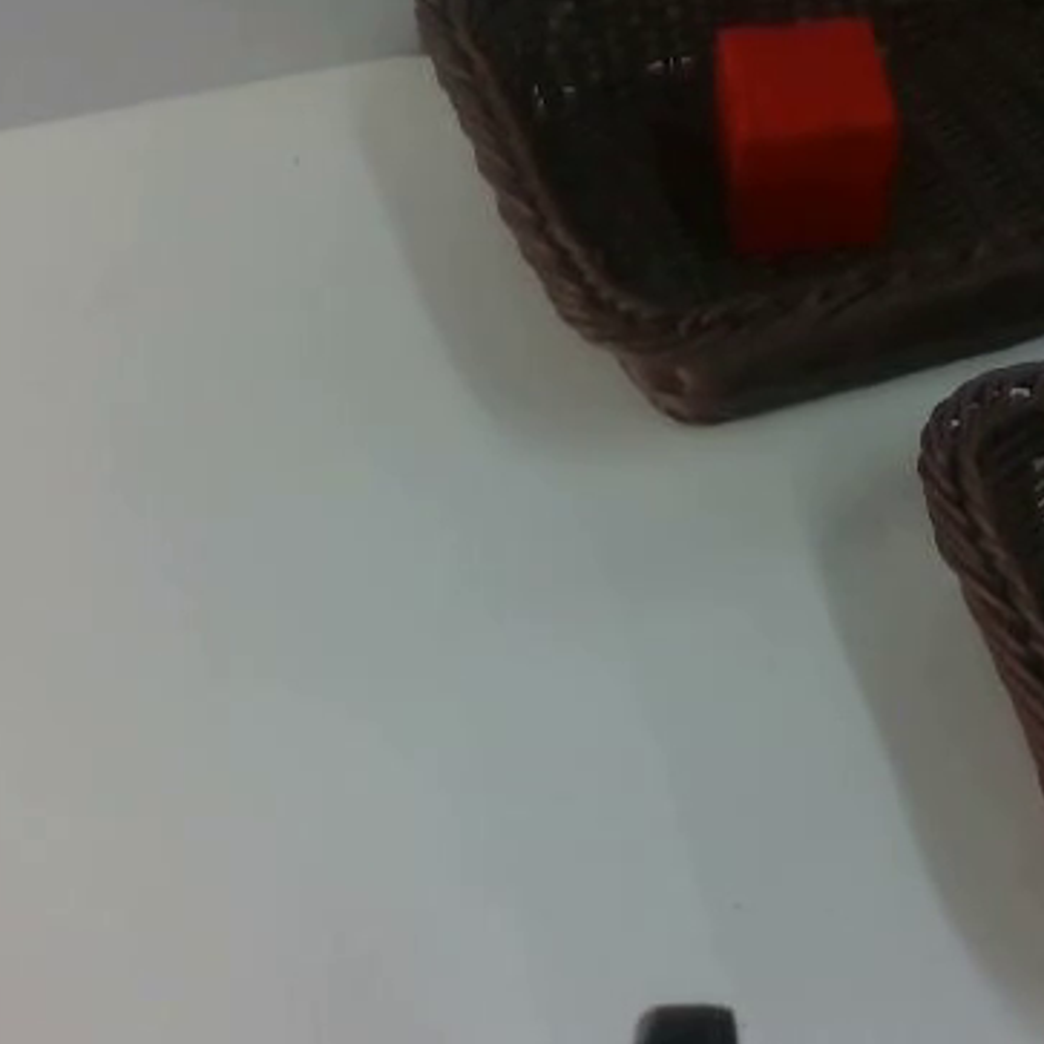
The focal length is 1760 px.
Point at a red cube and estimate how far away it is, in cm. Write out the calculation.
Location: (800, 90)
Edges: (800, 25), (817, 248)
Size in pixels = √((817 - 800)² + (248 - 25)²) = 224 px
Actual size ≈ 6.8 cm
Depth = focal length · actual size / size in pixels = 1760 · 6.8 / 224 = 53.4 cm
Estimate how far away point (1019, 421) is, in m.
0.484
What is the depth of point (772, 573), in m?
0.524
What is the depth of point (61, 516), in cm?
52.6
